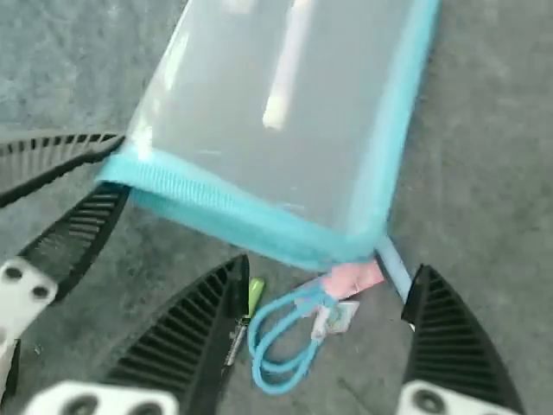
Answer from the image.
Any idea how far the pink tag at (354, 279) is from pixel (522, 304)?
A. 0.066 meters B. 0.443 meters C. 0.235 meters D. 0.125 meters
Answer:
D
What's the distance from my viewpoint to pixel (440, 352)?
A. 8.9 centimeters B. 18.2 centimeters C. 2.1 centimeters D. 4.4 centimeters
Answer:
A
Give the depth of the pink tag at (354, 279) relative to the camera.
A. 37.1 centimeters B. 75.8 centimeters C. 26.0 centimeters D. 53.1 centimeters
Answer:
C
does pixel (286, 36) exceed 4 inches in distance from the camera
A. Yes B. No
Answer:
A
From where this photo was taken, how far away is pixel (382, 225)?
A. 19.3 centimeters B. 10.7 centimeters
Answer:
A
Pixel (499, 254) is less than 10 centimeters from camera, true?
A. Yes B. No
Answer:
B
